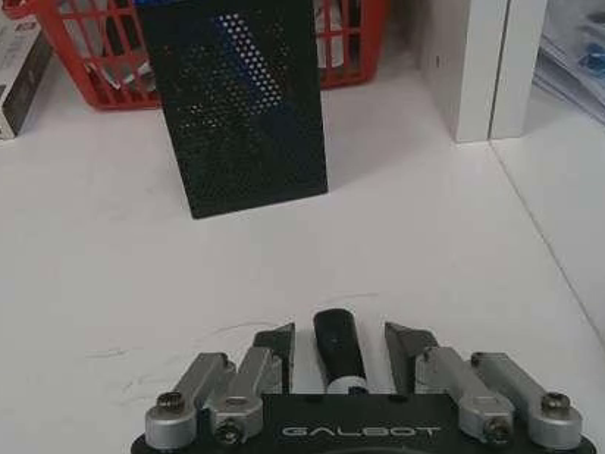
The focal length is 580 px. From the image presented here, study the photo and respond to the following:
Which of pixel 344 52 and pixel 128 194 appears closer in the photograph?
pixel 128 194

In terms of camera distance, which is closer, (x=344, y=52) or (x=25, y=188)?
(x=25, y=188)

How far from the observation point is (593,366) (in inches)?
8.41

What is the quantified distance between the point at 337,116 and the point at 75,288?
0.599 feet

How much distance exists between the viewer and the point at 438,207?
0.938ft

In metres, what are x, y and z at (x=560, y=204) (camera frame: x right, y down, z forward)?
(0.127, -0.011, 0.279)

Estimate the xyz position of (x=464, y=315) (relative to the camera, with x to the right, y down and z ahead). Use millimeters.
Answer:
(67, 36, 236)

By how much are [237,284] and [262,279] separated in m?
0.011

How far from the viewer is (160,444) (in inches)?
4.71

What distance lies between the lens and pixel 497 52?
0.288 m

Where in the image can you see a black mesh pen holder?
[235, 77]

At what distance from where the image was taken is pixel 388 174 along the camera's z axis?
30.9 centimetres

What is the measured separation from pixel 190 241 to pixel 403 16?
25.4 centimetres

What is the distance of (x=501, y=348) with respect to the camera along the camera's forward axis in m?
0.222

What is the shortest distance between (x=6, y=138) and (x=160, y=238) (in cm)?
15.7

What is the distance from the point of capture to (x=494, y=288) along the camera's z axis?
0.804 ft

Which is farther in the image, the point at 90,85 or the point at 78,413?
the point at 90,85

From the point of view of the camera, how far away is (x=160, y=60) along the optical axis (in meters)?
0.237
